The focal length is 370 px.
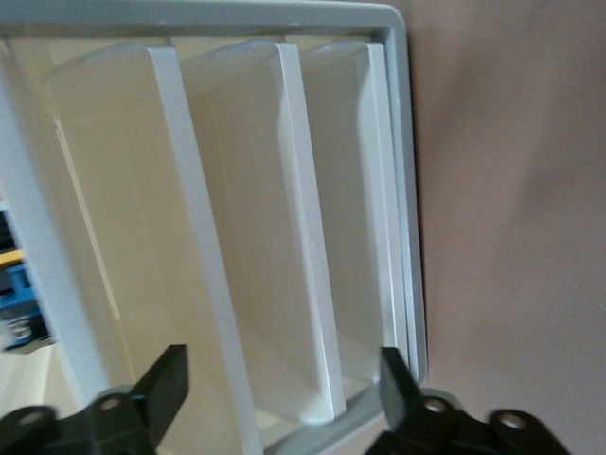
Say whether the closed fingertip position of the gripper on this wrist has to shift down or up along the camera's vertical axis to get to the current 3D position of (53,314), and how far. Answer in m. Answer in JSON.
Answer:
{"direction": "up", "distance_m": 0.029}

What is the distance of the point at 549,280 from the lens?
7.81 inches

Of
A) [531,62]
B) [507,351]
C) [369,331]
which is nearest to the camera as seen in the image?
[531,62]

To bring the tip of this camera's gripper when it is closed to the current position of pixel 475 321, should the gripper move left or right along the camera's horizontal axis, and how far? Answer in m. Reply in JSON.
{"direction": "right", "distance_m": 0.126}

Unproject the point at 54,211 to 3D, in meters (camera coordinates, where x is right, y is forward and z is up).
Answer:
(-0.098, 0.142, 0.008)

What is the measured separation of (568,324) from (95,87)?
299 mm

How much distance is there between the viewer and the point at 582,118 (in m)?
0.168

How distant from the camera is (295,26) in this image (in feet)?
0.641

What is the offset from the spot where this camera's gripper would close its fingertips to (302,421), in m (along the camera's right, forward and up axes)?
(0.008, 0.100, -0.075)

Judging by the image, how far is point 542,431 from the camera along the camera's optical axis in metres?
0.096

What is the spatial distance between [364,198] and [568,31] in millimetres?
152

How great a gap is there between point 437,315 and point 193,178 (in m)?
0.203

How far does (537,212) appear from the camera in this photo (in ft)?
0.643

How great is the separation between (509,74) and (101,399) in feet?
0.753

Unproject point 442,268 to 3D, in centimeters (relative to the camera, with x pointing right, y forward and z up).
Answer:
(9.8, 26.2, -2.7)

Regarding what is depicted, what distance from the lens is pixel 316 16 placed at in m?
0.200

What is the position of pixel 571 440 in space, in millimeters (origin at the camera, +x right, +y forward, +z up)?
(152, 210, -120)

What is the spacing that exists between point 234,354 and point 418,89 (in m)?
0.204

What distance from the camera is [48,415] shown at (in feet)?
0.330

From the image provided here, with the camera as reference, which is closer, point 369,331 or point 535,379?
point 535,379

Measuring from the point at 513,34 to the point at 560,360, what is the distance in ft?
0.582

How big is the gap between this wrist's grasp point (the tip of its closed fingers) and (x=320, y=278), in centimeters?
7.9

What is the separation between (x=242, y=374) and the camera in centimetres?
21.3

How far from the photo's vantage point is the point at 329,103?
258 mm

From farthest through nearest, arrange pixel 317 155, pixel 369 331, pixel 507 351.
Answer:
pixel 369 331 → pixel 317 155 → pixel 507 351

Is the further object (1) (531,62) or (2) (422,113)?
(2) (422,113)
